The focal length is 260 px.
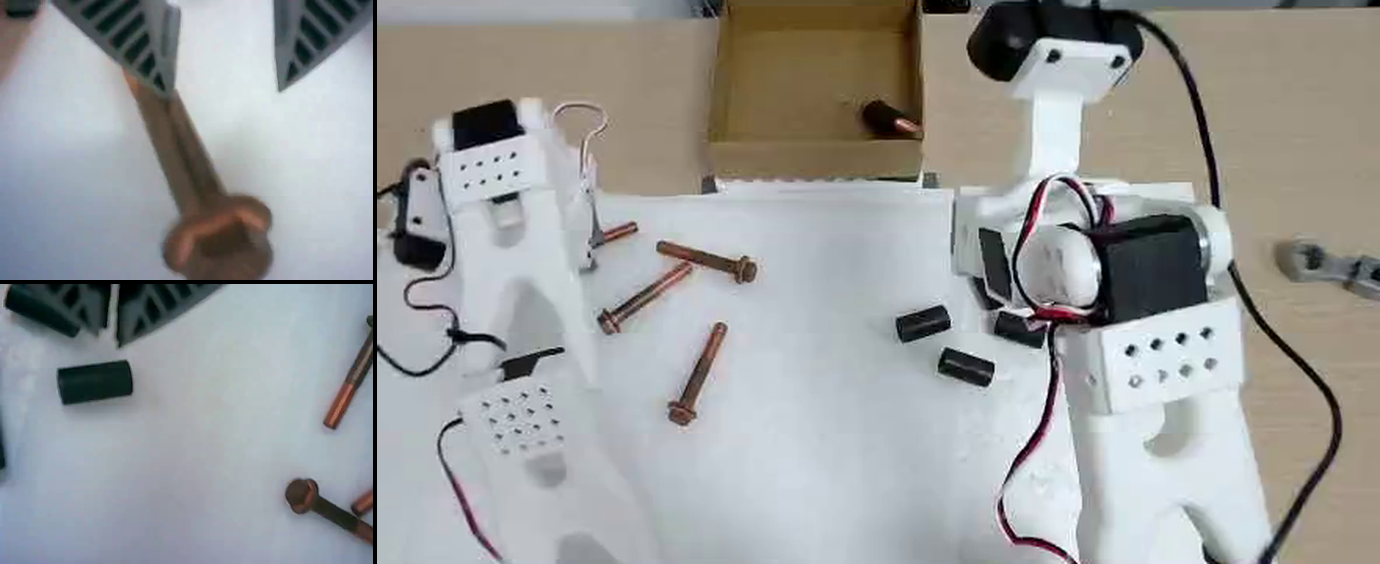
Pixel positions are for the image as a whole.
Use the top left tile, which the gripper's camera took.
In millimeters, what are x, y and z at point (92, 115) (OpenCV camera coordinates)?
(-55, -14, 154)

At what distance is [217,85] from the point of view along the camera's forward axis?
14.7 centimetres

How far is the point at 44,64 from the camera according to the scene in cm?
14.1

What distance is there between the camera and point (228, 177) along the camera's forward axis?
0.175 meters

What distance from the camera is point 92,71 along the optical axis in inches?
5.62

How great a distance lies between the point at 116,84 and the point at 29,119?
0.057 meters

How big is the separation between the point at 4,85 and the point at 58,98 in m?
0.030

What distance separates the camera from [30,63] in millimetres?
141

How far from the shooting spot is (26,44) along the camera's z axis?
137 mm

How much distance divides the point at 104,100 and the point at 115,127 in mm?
17

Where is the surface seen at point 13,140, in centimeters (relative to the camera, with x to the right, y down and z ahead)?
(-10.5, 0.0, 16.1)

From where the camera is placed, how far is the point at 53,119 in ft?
0.509

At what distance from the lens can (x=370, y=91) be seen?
14.9cm

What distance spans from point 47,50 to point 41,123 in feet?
0.143
